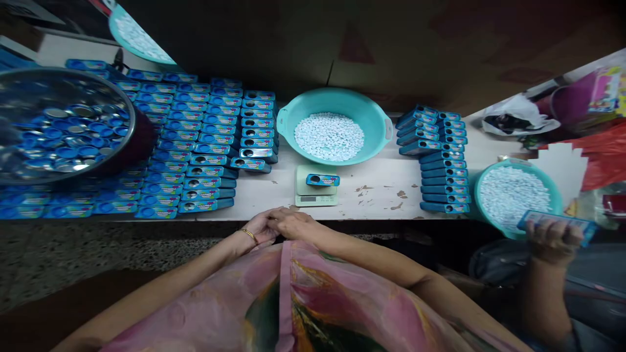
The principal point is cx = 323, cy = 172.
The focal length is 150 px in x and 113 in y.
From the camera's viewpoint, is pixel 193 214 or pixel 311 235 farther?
pixel 193 214

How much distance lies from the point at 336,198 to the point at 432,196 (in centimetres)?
33.3

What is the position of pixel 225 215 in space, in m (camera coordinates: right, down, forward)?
(-0.301, 0.176, 0.475)

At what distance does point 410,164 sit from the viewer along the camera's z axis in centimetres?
58.4

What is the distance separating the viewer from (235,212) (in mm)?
480

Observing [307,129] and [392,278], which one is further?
[307,129]

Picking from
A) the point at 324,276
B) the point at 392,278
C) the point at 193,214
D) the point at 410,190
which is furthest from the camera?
the point at 410,190

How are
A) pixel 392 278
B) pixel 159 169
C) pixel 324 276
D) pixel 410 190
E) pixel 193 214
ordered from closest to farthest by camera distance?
pixel 324 276 → pixel 392 278 → pixel 159 169 → pixel 193 214 → pixel 410 190

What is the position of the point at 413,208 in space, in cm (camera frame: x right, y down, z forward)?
(32.4, 17.3, 55.4)

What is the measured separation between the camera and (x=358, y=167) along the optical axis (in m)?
0.546

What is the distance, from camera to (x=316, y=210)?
51.3 centimetres

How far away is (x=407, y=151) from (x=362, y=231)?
105.1 cm

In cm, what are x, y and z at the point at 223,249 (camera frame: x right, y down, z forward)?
(-17.8, 18.2, 27.5)

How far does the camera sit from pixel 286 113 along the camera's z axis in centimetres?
42.7

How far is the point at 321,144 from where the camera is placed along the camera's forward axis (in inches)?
20.94

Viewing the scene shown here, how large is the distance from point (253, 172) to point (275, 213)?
0.828ft

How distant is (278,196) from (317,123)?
35.8cm

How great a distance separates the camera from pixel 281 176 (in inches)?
19.93

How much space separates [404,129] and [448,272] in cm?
77.7

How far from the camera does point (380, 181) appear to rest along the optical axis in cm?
55.7

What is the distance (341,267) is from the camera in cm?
17.8

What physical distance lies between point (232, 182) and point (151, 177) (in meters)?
0.176

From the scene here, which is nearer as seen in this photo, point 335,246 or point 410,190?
point 335,246
